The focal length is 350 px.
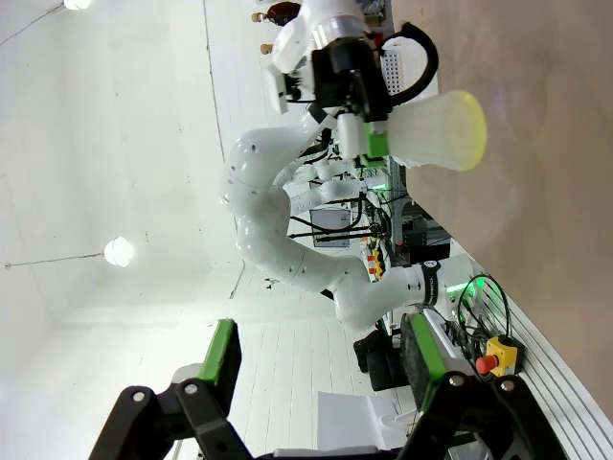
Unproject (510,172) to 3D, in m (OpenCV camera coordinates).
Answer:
(0.290, -0.091, 0.440)

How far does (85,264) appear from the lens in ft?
13.393

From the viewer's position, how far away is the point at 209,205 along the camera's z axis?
442.4cm

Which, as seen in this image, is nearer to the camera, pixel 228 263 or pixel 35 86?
pixel 35 86

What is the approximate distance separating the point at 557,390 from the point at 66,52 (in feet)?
17.470

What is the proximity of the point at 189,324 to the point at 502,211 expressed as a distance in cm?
366.3

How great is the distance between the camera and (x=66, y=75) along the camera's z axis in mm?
3367

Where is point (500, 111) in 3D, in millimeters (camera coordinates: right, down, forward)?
(279, -182, 433)

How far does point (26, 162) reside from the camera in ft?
9.874

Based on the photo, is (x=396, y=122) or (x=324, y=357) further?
(x=324, y=357)

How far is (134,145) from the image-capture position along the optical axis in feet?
12.928

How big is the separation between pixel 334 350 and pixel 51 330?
11.318ft

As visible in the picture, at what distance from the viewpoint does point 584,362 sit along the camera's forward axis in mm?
285

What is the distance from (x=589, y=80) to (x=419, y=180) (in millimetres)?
664

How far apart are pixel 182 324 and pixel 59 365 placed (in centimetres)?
151.3

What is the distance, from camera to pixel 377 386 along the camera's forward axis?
260.6 centimetres

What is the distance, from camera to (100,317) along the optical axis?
3.594 metres

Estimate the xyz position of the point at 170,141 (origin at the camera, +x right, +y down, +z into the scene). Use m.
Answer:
(-1.782, -1.196, 4.028)

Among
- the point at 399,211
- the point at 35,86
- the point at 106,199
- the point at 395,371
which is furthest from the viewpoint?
the point at 106,199

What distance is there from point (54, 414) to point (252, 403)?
6.251 ft

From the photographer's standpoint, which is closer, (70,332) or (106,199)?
(70,332)

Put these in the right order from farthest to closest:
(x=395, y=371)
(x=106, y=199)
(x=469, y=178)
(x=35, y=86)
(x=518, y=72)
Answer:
(x=106, y=199) → (x=35, y=86) → (x=395, y=371) → (x=469, y=178) → (x=518, y=72)

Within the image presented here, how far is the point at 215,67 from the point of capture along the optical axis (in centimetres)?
381.4
